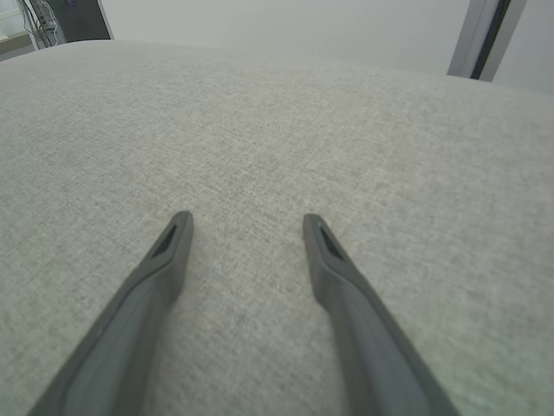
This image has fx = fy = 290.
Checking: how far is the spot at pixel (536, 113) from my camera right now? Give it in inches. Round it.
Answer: 6 inches
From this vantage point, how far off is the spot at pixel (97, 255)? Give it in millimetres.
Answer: 93 millimetres
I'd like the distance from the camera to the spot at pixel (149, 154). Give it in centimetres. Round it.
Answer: 13 centimetres
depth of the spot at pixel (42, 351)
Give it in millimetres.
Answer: 72 millimetres
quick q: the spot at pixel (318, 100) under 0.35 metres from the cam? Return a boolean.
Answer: true
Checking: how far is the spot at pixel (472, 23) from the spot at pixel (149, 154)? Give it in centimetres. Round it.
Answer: 50 centimetres
